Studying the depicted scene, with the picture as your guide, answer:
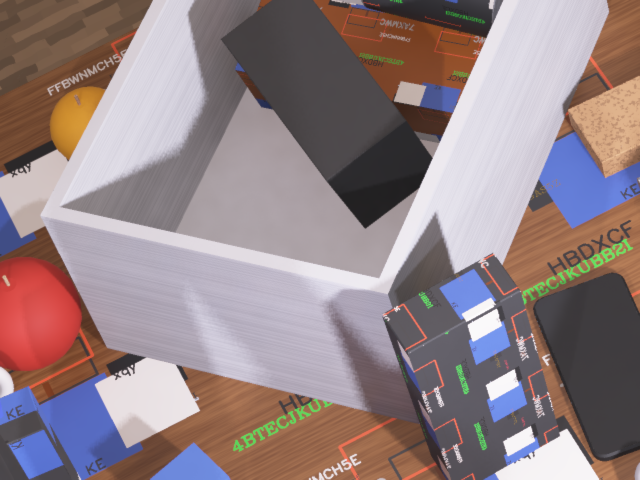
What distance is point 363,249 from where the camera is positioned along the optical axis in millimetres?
2023

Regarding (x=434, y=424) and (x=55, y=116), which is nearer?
(x=434, y=424)

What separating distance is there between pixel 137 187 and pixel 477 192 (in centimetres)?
25.5

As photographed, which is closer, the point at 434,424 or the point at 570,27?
the point at 434,424

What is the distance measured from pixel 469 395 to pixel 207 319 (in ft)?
0.700

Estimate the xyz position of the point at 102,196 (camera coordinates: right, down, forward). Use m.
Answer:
(-0.153, -0.031, 1.946)

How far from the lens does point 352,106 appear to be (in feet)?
6.285

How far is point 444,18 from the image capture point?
1982mm

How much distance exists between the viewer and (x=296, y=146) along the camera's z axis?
2.090m

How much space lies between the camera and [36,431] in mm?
1761

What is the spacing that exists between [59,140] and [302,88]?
24.7cm

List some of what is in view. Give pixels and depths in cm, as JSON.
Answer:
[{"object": "phone", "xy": [597, 359], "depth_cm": 192.1}]

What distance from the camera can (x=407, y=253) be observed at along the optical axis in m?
1.809

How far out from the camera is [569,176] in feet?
6.643

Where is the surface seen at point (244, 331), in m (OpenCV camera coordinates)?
(-0.052, 0.063, 1.916)

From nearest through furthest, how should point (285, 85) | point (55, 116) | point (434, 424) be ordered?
point (434, 424) → point (285, 85) → point (55, 116)

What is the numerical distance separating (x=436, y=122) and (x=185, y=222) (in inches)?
8.08

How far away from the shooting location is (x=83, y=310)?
2.048m
